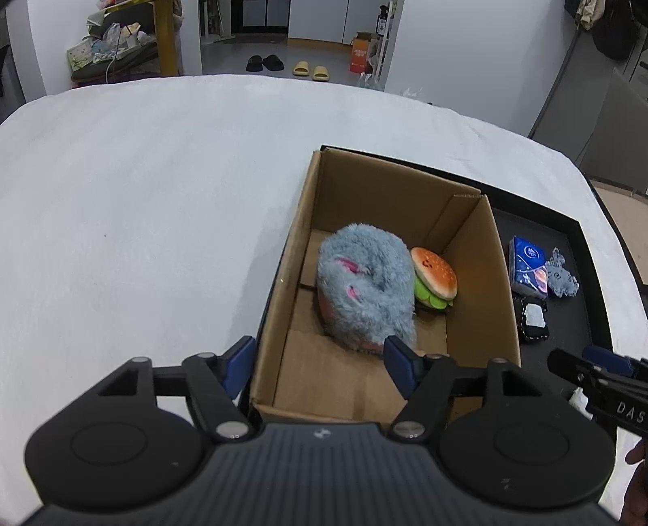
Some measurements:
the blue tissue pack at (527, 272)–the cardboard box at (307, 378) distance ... 10.1 inches
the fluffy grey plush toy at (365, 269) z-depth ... 8.0 inches
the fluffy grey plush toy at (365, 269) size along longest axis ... 3.5 inches
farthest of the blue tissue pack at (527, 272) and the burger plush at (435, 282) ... the blue tissue pack
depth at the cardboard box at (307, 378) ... 8.1 inches
